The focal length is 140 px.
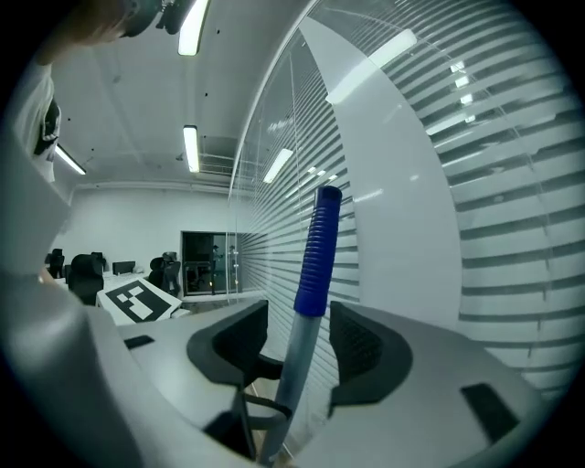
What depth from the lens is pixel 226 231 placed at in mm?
3692

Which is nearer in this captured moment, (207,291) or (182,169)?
(182,169)

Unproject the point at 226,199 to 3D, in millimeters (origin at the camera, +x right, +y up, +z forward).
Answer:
(-2029, 1007, 3717)

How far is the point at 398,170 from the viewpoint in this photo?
4.70 inches

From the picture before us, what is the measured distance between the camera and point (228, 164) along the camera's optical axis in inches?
123.16

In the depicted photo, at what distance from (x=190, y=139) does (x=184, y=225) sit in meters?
2.38

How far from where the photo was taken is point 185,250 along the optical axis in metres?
3.20

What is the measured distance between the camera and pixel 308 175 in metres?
0.29

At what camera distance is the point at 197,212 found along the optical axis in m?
3.29

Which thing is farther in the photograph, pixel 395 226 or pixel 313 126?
pixel 313 126

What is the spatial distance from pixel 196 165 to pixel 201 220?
5.333 ft

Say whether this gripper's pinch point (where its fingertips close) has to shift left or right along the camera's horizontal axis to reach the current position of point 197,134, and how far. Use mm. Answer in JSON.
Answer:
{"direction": "left", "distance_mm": 2149}

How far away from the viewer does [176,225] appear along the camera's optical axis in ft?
9.80

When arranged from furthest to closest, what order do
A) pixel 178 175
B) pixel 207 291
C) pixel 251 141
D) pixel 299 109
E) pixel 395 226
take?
pixel 207 291, pixel 178 175, pixel 251 141, pixel 299 109, pixel 395 226

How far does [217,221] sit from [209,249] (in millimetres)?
849

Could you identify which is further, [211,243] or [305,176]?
[211,243]

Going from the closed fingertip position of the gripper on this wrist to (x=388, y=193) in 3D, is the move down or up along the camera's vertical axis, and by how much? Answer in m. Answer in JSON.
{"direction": "up", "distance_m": 0.098}

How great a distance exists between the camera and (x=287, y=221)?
38.3cm

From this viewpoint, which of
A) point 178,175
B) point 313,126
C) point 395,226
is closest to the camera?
point 395,226

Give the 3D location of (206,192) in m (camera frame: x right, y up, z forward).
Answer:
(-2.536, 1.184, 3.418)

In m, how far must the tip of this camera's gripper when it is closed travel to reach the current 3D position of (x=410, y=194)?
0.15

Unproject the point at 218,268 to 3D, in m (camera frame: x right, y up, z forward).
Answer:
(-2.256, -1.008, 3.686)

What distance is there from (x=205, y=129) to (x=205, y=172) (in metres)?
1.09

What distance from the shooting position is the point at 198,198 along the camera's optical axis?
330.9 centimetres

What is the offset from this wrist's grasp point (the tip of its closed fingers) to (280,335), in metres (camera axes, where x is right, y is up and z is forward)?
(-0.045, -0.289, 0.297)

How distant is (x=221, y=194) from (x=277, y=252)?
158.64 inches

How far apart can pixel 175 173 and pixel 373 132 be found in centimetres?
447.2
